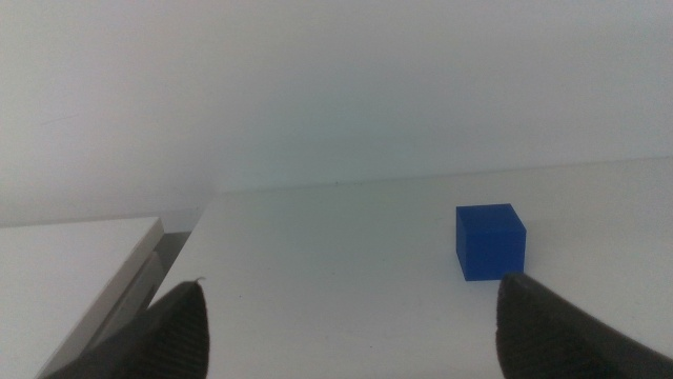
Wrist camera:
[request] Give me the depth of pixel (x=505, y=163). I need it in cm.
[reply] Approximately 62.4 centimeters.
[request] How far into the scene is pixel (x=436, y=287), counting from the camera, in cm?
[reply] That's 42.1 centimeters.
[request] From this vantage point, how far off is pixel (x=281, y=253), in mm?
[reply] About 501 millimeters from the camera.
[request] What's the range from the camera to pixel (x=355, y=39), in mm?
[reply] About 561 millimeters.
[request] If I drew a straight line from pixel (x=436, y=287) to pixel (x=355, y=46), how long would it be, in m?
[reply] My estimate is 0.300 meters.
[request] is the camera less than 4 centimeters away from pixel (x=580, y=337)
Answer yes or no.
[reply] No.
